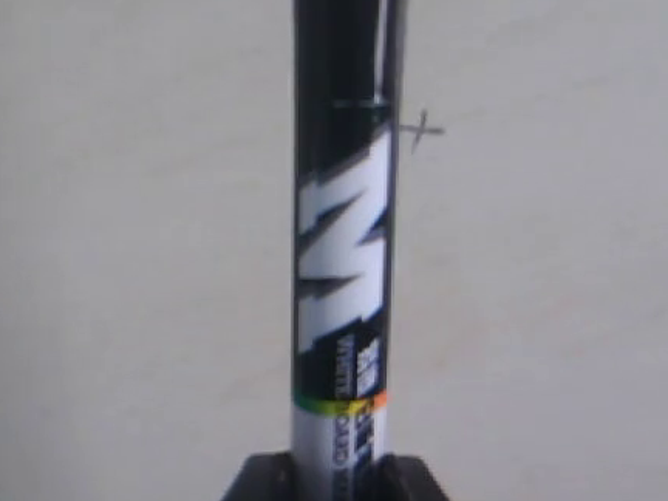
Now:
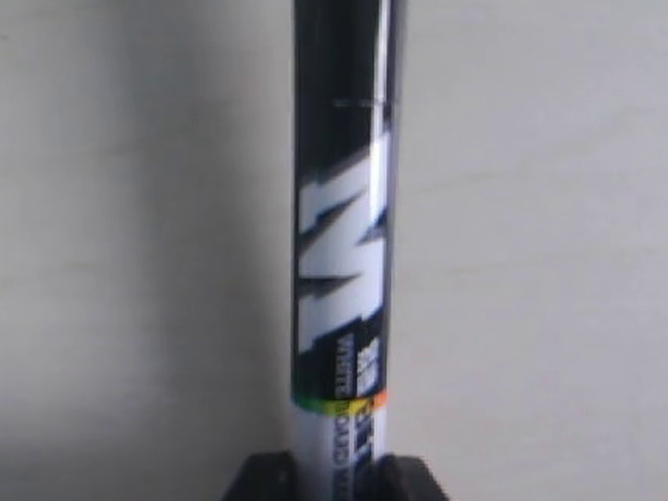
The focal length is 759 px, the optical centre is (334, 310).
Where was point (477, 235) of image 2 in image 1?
[520, 55]
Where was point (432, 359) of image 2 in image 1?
[496, 163]
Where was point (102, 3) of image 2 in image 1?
out of view
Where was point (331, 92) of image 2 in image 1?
moved
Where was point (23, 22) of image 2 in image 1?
out of view
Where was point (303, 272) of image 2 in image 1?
moved
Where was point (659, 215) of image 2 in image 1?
out of view
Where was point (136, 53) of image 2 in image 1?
out of view
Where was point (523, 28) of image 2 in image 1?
out of view
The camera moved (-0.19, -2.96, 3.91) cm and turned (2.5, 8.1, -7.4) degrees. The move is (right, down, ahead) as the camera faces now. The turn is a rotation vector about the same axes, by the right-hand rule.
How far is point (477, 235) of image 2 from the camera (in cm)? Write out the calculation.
Same point in image 1: (520, 55)
Lens distortion: small
Without the rotation = (520, 55) rotated by (-2.5, -8.1, 7.4) degrees = (436, 116)
Shift in y = 116 − 235 = -119 px
Pixels from centre = 116 − 310 = -194 px
Depth = (focal length × move down − pixels from centre × move ahead) ÷ shift = (759 × (-2.96) − (-194) × 3.91) ÷ (-119) = (-2246.64 − (-758.54)) ÷ (-119) = -1488.1 ÷ (-119) = 12.5 cm
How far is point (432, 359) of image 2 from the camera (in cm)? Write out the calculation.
Same point in image 1: (496, 163)
Lens distortion: small
Without the rotation = (496, 163) rotated by (-2.5, -8.1, 7.4) degrees = (401, 214)
Shift in y = 214 − 359 = -145 px
Pixels from centre = 214 − 310 = -96 px
Depth = (focal length × move down − pixels from centre × move ahead) ÷ shift = (759 × (-2.96) − (-96) × 3.91) ÷ (-145) = (-2246.64 − (-375.36)) ÷ (-145) = -1871.28 ÷ (-145) = 12.9 cm
